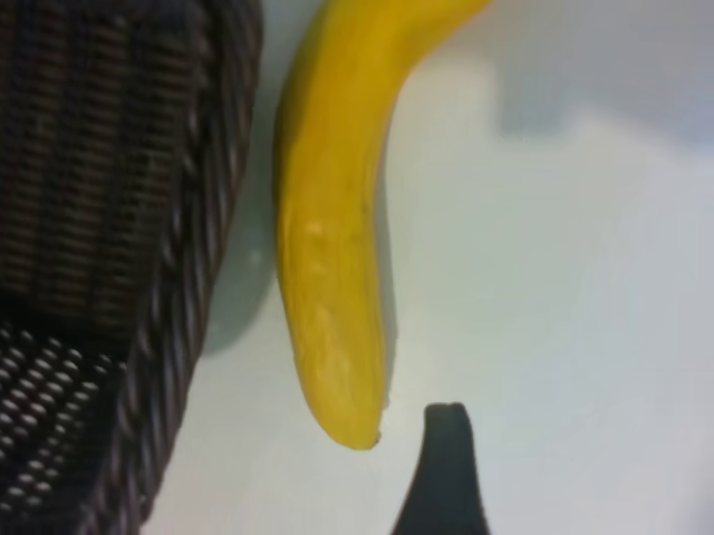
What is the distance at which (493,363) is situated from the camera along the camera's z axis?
0.832ft

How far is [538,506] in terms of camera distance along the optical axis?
255 millimetres

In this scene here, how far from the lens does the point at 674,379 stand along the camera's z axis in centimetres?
24.3

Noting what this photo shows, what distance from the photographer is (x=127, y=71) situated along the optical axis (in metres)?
0.257

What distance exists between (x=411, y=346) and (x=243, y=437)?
0.303 ft

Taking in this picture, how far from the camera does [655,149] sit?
235 millimetres

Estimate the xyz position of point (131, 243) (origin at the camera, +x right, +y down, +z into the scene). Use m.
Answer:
(-0.107, -0.005, 0.268)

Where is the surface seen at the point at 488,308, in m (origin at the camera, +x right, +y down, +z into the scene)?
(0.056, 0.023, 0.252)

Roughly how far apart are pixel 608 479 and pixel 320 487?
0.129 meters

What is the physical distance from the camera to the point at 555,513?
10.01 inches

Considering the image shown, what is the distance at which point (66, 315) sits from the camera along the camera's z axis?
275 millimetres

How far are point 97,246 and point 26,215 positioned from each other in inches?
1.47

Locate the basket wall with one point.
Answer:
[124, 223]

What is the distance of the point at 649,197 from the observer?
0.237m

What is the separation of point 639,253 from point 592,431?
8.0 cm

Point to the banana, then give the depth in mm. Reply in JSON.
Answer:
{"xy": [336, 246], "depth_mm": 226}
